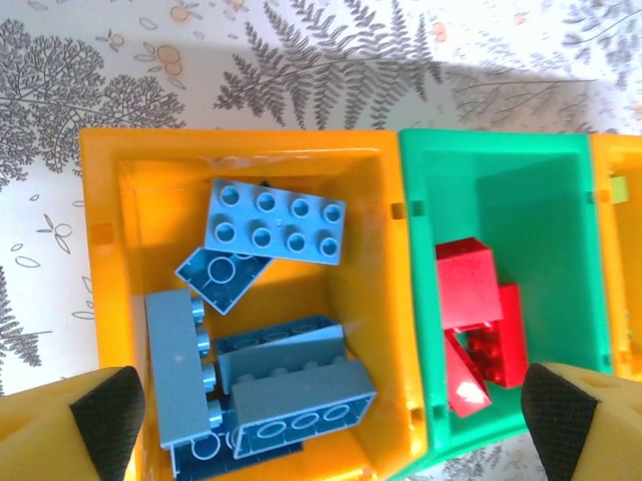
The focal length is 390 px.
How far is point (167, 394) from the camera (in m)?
0.155
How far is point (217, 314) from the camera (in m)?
0.212
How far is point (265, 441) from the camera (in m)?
0.178
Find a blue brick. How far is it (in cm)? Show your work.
Location: (264, 220)
Edge pixels: (209, 213), (342, 232)
Size in pixels = sqrt((342 - 209)^2 + (232 - 213)^2) = 134 px
True size: about 6.2 cm
Distance from the camera = focal length * true size / size in pixels = 390 * 6.2 / 134 = 18.0 cm
